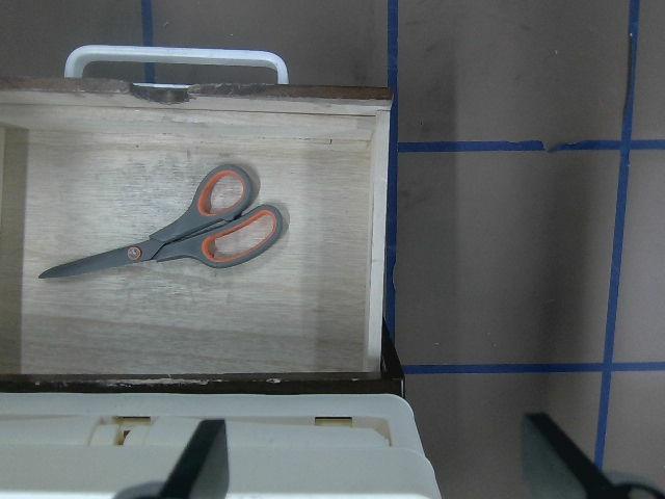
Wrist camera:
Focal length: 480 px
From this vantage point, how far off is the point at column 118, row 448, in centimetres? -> 24 cm.
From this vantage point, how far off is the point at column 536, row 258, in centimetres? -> 50 cm.
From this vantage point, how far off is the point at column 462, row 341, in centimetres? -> 51 cm.
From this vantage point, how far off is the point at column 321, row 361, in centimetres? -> 38 cm.
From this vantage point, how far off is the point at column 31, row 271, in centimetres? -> 38 cm.
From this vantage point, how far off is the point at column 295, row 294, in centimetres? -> 38 cm.
